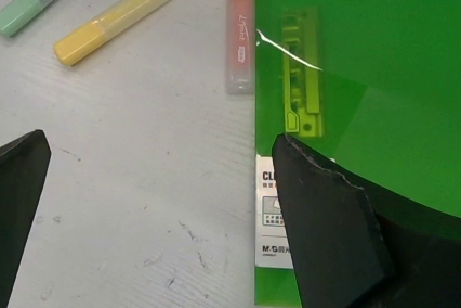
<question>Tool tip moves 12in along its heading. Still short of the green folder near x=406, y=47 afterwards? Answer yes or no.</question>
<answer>No.</answer>
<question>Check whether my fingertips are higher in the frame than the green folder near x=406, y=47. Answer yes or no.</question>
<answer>No.</answer>
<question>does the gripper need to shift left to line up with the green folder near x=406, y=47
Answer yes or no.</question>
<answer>No.</answer>
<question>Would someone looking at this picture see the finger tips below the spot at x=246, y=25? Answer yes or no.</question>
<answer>Yes.</answer>
